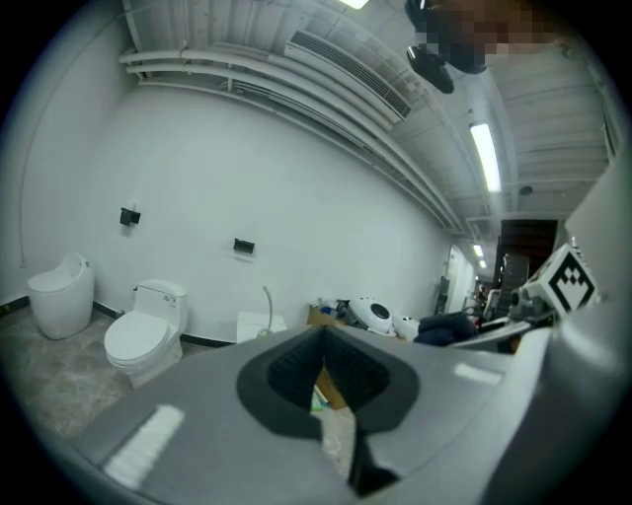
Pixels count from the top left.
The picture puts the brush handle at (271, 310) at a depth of 0.85 metres.
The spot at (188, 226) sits 1.05 metres from the camera.
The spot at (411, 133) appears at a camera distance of 1.40 metres.
